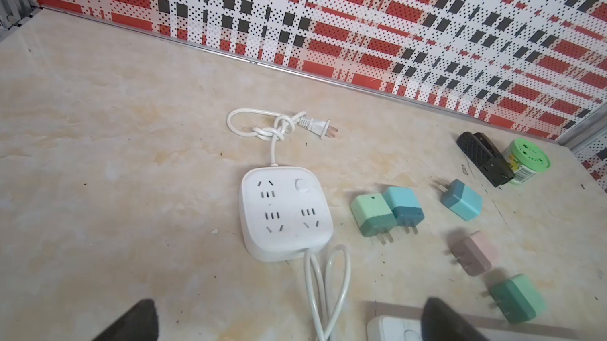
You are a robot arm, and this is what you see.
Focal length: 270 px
**If this photo were printed as a transparency, would the teal-based plug at (402, 201) appear on the right or left when viewed face-up?
(A) right (B) left**
A

**Which way, right or left, should you tell someone standing in front of the camera and facing it to turn so the teal plug at (461, 198) is straight ahead?
(A) left (B) right**
A

**If the teal plug at (461, 198) were shoved to the left across the picture, would it head toward the edge or the middle?
(A) the middle (B) the edge**
A

